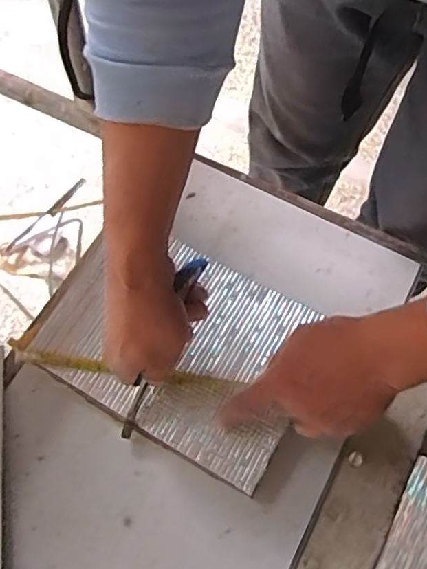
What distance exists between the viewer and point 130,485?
510 mm

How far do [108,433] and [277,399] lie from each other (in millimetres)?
175

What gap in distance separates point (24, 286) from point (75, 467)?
2.234ft

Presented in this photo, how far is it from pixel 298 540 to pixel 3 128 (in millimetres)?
1160

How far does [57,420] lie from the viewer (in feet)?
1.74

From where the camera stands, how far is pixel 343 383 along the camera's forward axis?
42.3 centimetres

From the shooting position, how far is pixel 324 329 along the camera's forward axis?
431 millimetres

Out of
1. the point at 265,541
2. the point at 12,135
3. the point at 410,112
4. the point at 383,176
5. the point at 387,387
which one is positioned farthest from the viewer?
the point at 12,135

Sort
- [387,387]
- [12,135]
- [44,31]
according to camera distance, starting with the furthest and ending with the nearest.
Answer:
[44,31] > [12,135] > [387,387]

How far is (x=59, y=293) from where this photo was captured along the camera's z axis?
0.57 metres

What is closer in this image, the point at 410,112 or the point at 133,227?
the point at 133,227

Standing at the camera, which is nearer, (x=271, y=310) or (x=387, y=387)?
(x=387, y=387)

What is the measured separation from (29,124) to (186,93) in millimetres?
1079

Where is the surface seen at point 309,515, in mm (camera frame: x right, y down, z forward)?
(85, 205, 492)

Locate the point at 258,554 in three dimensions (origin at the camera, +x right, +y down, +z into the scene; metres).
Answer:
(0.039, 0.234, 0.480)

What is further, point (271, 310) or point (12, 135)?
point (12, 135)

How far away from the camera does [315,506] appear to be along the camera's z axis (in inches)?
19.54

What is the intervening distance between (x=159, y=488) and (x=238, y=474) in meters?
0.07

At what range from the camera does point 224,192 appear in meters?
0.63

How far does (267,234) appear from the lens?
1.991ft

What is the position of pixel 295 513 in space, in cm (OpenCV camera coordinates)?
(7.3, 20.3, 48.9)

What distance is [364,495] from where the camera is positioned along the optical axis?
501mm

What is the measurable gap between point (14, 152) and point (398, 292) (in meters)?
1.02
